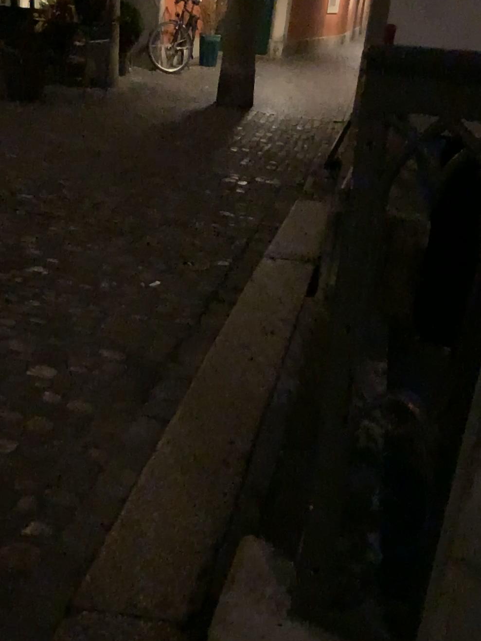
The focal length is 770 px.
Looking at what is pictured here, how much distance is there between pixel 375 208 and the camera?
121 centimetres

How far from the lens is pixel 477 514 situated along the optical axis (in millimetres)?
1177

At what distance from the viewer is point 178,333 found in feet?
10.8

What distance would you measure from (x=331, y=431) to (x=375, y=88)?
21.7 inches

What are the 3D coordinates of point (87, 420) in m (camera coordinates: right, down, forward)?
(-0.50, 0.33, 2.52)

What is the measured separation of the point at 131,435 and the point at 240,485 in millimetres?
470

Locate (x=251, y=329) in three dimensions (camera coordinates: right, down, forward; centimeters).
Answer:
(5, 4, 323)

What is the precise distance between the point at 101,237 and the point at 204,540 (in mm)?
2691

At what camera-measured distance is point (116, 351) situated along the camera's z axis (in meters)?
3.03

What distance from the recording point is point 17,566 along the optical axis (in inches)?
73.4

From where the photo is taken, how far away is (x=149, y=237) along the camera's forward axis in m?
4.47

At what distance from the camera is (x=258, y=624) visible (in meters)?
1.41

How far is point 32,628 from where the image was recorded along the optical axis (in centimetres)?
169

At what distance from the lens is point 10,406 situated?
2539 millimetres

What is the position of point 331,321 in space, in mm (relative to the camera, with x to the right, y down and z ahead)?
(149, 2, 1266)
